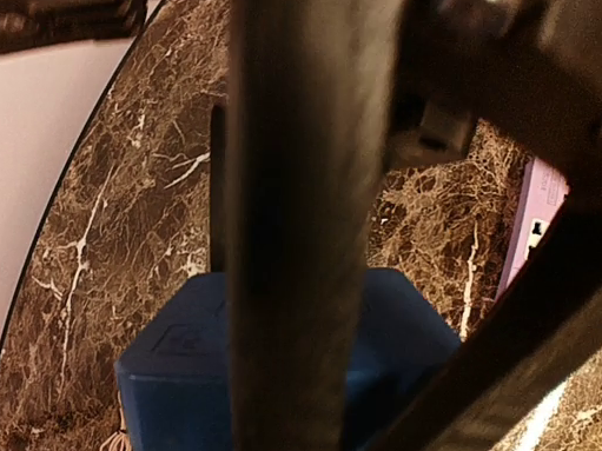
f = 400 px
the surface at (30, 190) vs the surface at (480, 306) nearer = surface at (480, 306)
the surface at (85, 5) vs the surface at (497, 165) nearer = surface at (85, 5)
the surface at (495, 272) vs the surface at (121, 272) nearer = surface at (495, 272)
spatial distance the surface at (30, 190) to the surface at (480, 306) (inches) = 21.1
